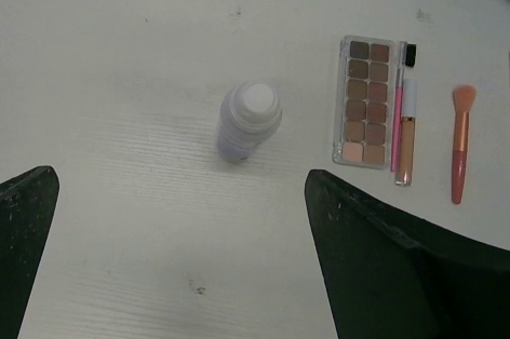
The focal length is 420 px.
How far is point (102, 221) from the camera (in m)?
0.392
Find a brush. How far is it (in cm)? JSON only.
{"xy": [460, 143], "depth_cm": 40.5}
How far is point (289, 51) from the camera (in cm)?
42.8
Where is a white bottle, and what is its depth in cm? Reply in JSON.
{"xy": [246, 121], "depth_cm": 26.3}
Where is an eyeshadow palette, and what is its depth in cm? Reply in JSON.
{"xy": [364, 100], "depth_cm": 41.5}
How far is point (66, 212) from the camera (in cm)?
39.4
